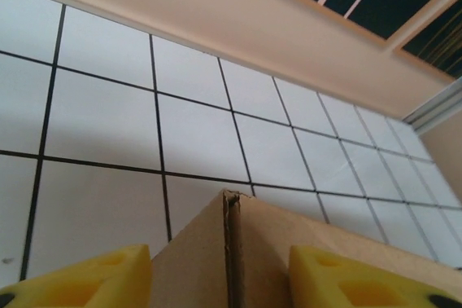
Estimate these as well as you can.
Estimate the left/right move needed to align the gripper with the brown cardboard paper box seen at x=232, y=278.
Right 0.004 meters.
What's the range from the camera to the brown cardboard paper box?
0.087 meters.
